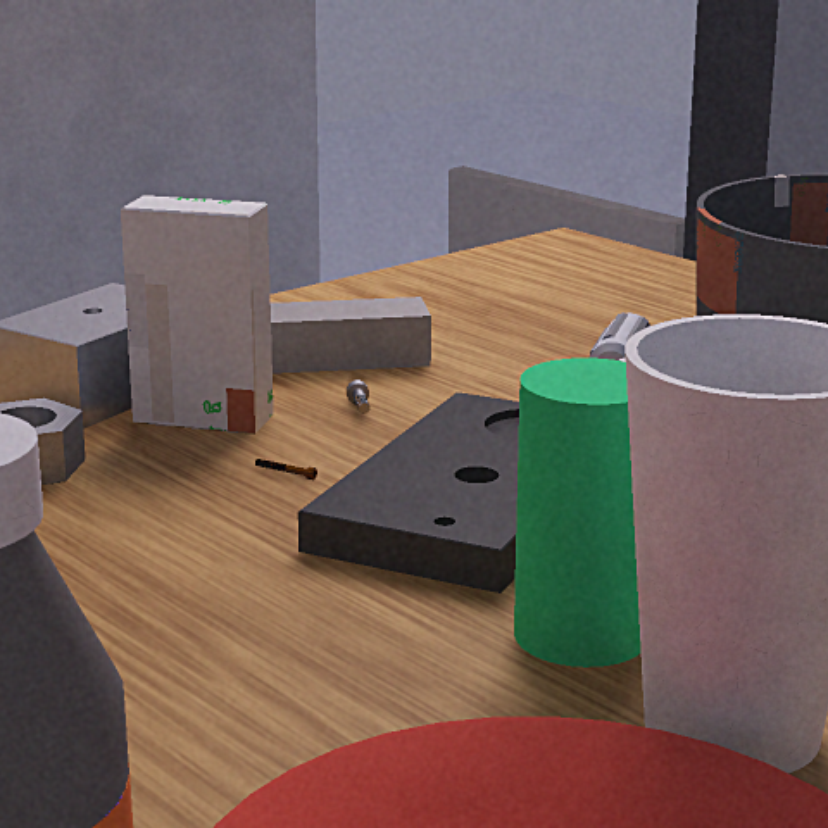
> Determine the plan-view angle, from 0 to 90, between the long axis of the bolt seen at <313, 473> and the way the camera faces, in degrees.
62
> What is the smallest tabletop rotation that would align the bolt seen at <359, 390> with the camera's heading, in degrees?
10
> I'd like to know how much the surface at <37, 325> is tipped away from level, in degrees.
1
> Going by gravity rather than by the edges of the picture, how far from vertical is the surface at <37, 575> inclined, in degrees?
24
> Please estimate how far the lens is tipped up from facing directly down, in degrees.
70
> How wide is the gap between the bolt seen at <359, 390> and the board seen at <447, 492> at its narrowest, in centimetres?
4
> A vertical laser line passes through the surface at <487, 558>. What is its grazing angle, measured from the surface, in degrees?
1
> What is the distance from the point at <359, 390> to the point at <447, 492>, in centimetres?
13
